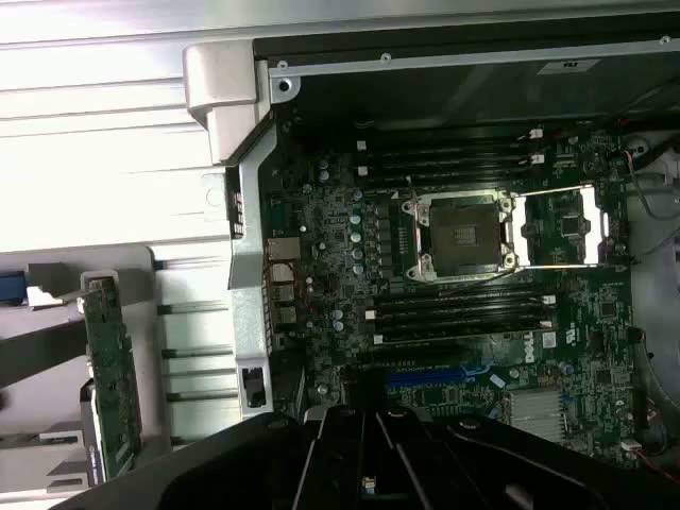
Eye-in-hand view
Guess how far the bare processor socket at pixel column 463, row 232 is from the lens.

0.351 meters

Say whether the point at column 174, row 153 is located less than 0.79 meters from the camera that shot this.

yes

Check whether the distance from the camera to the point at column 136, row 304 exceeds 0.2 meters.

yes

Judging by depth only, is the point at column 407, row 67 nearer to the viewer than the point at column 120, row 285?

yes

